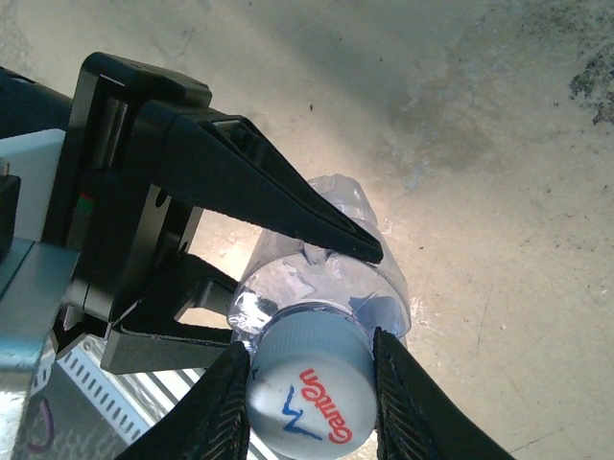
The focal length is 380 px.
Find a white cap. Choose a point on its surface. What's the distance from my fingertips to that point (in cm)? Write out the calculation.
Where the fingertips would meet: pixel (312, 355), depth ≈ 9.6 cm
White cap: pixel (312, 404), depth ≈ 8.3 cm
Ahead = object depth - fingertip depth = 8.3 - 9.6 = -1.3 cm
Right of the fingertips ≈ 0.0 cm
Down from the fingertips ≈ 0.7 cm
Total distance = √(ahead² + right² + down²) = √((-1.3)² + 0.0² + 0.7²) = 1.5 cm
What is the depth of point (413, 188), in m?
0.314
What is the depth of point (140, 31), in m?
0.385
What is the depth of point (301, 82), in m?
0.337
